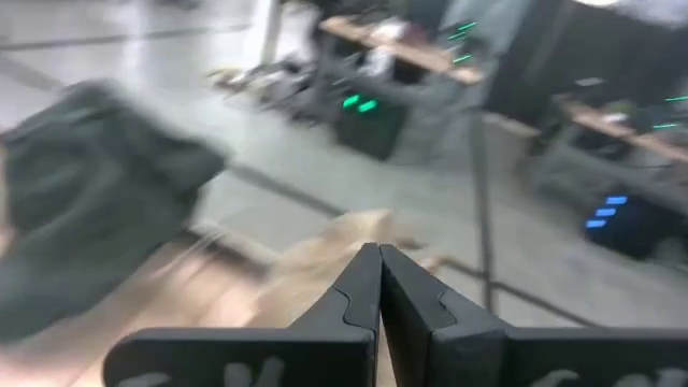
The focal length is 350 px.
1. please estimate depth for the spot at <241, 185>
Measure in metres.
2.03m
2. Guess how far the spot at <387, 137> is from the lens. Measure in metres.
2.74m
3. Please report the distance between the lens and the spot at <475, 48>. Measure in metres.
3.08m
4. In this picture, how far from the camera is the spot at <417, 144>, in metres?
3.25m
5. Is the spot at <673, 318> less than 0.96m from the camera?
nope
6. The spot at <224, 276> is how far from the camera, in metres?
0.45m
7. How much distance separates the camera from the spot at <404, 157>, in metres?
3.03m
